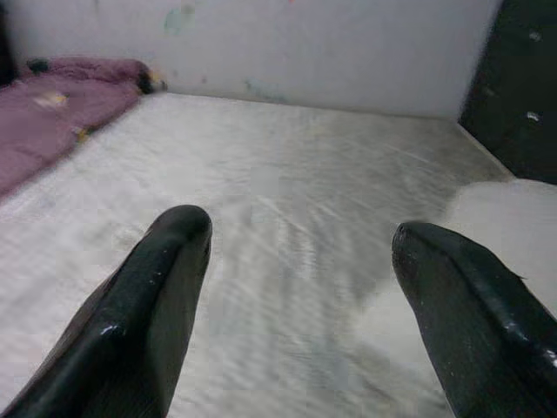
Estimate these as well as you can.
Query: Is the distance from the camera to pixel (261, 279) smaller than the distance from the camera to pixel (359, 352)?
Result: No
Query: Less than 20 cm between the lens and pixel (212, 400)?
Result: No
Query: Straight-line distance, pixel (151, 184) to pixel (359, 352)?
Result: It comes to 60.5 cm.
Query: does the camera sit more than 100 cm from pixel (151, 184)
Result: No
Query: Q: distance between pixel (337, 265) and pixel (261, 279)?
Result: ~14.1 cm
